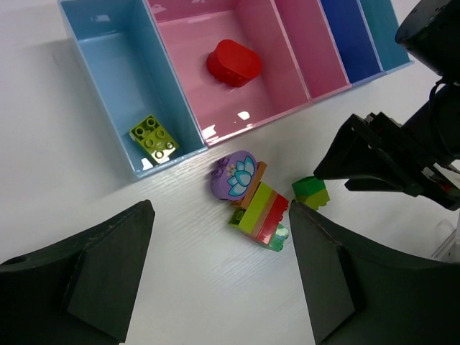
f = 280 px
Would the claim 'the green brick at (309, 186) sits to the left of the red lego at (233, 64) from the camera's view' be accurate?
no

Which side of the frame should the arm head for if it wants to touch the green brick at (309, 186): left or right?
right

